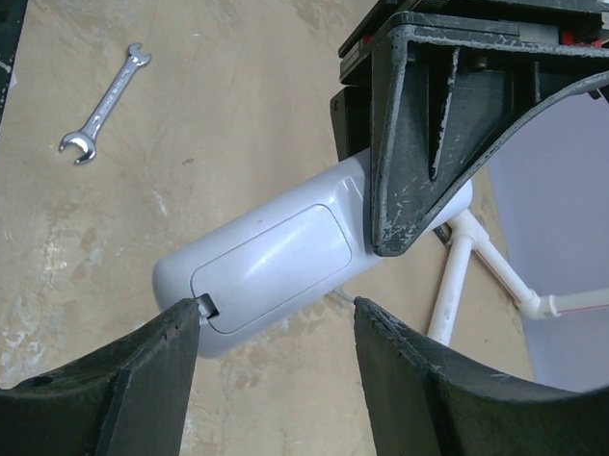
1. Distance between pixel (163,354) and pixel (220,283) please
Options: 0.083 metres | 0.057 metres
0.057 metres
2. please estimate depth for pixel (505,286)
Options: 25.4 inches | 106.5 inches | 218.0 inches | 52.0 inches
25.4 inches
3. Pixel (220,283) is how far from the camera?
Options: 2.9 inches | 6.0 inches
6.0 inches
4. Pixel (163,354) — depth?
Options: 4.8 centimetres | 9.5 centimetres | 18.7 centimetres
9.5 centimetres
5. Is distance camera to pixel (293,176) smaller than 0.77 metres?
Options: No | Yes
Yes
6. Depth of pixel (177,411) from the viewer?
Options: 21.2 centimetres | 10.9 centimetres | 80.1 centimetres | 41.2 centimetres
10.9 centimetres
